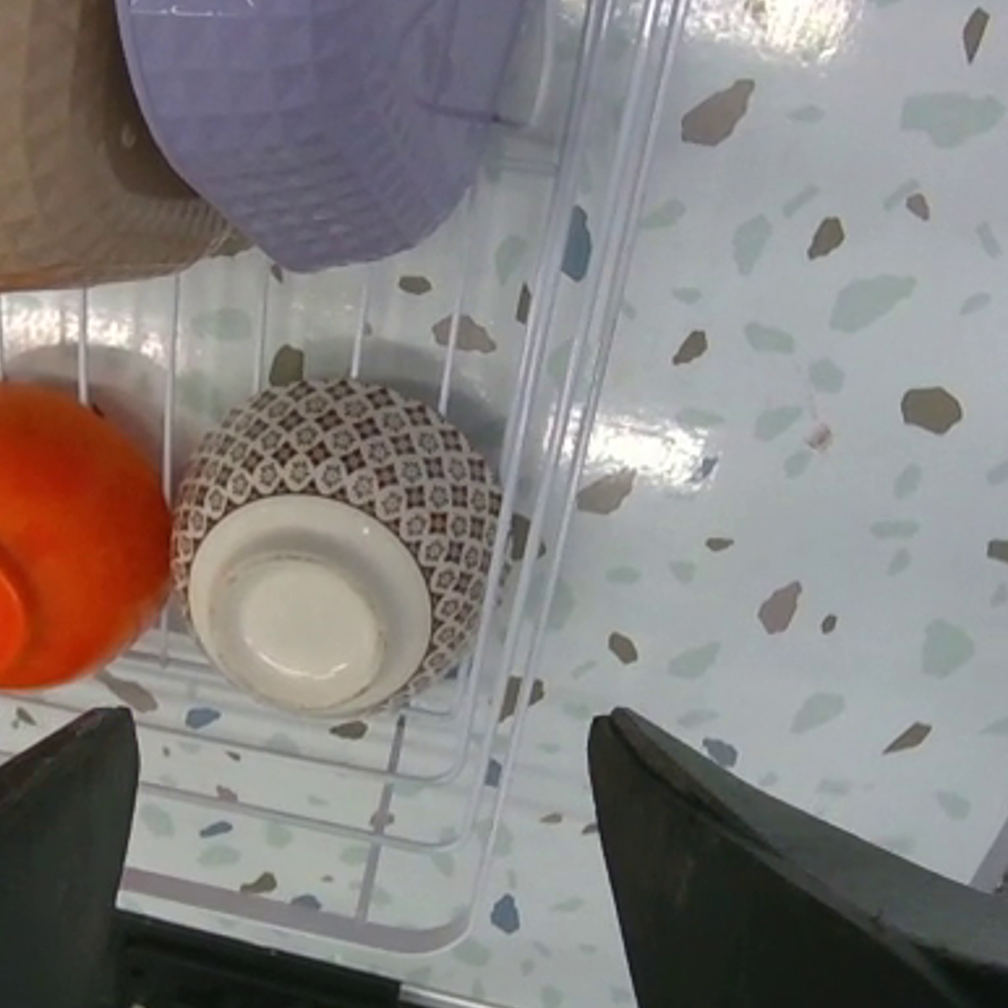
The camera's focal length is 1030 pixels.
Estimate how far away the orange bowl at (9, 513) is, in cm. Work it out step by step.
Real size ≈ 9.9 cm
Opposite edges: (11, 385), (11, 688)
Apparent size = 688 - 385 = 303 px
Distance from the camera = focal length * real size / apparent size = 1030 * 9.9 / 303 = 33.7 cm
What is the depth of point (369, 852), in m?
0.439
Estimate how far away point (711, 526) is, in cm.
35.1
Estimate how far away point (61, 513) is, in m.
0.321
